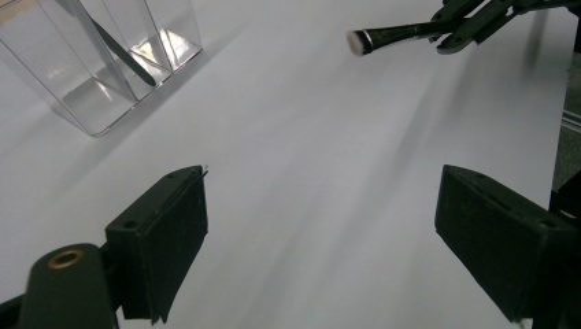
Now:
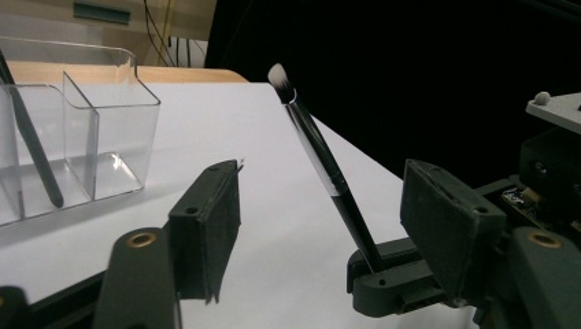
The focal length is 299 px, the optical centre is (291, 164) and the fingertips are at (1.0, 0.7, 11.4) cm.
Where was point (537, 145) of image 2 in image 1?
out of view
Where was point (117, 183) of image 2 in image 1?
[180, 52]
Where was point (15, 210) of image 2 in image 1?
[129, 97]
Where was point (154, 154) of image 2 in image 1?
[197, 14]
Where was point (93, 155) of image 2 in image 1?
[155, 34]
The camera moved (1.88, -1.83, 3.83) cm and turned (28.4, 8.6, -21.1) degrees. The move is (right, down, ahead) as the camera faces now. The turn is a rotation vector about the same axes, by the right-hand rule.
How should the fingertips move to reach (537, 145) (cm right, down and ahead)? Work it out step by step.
In image 1: out of view, so can't triangulate
Depth ≈ 14.8 cm
Right of the camera ≈ 12.4 cm
Down from the camera ≈ -0.9 cm
Offset = (right, down, depth) − fingertips = (12.4, -0.9, 14.8) − (1.0, 0.7, 11.4) = (11.4, -1.6, 3.4) cm
If I closed now, would that point be between the fingertips? no
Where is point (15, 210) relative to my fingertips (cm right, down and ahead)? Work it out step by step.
In image 1: (129, 97)
Lens distortion: small
Corrected for the turn = (129, 97) rotated by (-28.4, -8.6, 21.1) degrees = (84, 179)
Disparity in x = 84 − 15 = 69 px
Pixels from centre = 84 − 291 = -207 px
Depth = (focal length × move right − pixels from centre × move ahead) / disparity = (299 × 1.88 − (-207) × 3.83) / 69 = (562.12 − (-792.81)) / 69 = 1354.93 / 69 = 19.6 cm
Right of the camera ≈ -18.3 cm
Down from the camera ≈ 3.1 cm
Offset = (right, down, depth) − fingertips = (-18.3, 3.1, 19.6) − (1.0, 0.7, 11.4) = (-19.3, 2.4, 8.2) cm
If I closed now, would that point be between the fingertips? no
